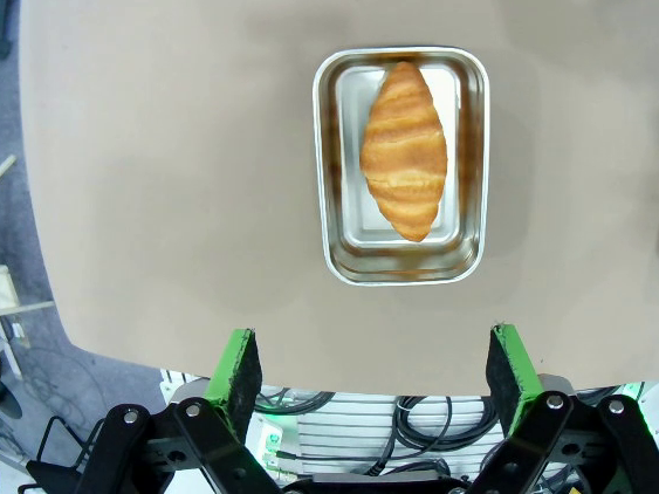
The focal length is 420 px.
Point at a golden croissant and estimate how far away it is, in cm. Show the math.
Pixel: (404, 157)
Edges: (392, 224), (420, 73)
Apparent size = √((420 − 392)² + (224 − 73)²) = 154 px
True size ≈ 12.3 cm
Distance from the camera = focal length × true size ÷ apparent size = 420 × 12.3 ÷ 154 = 33.5 cm
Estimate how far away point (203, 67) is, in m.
0.338
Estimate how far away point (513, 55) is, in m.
0.325
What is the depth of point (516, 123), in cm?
34.5
